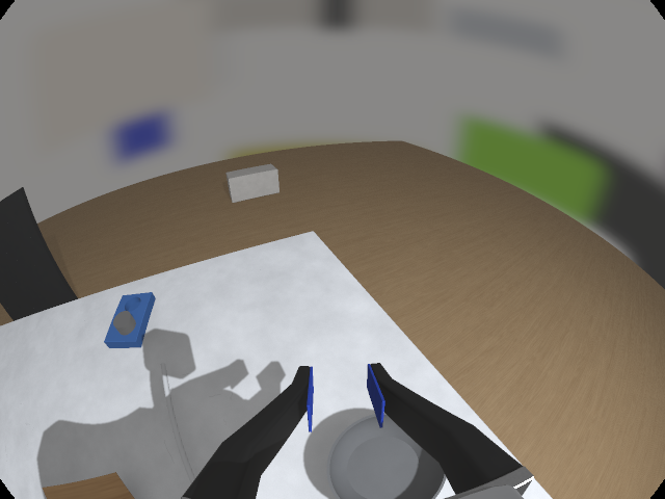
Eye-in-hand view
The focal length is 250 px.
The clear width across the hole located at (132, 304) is 3.0 cm.
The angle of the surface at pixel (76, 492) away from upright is 46°.
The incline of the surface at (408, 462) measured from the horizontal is 0°.
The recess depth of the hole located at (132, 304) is 1.1 cm.
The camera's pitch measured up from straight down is 55°.
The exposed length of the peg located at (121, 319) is 1.5 cm.
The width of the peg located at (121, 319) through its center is 3.0 cm.
